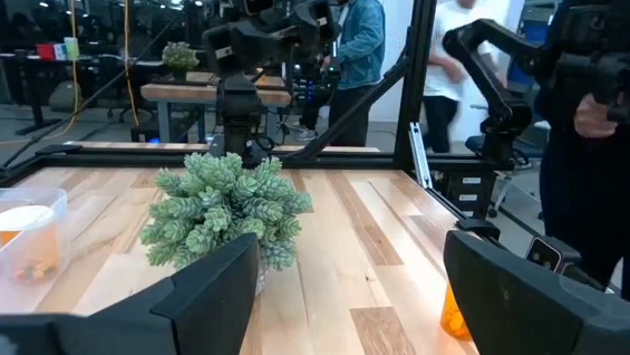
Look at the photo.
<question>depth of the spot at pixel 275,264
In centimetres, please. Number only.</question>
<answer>32.6</answer>
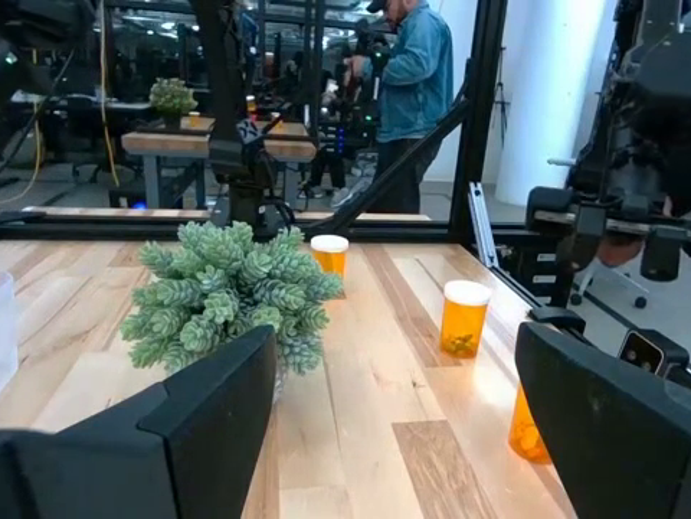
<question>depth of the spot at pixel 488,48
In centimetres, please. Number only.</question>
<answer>72.0</answer>
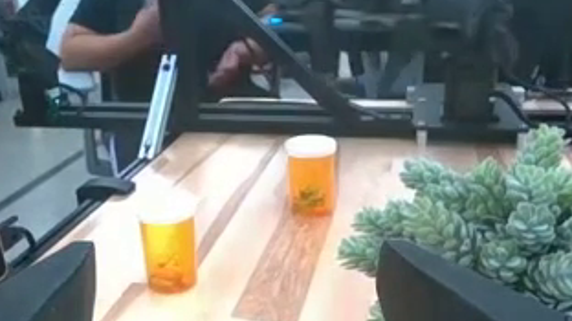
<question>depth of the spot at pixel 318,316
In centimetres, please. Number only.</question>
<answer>42.0</answer>
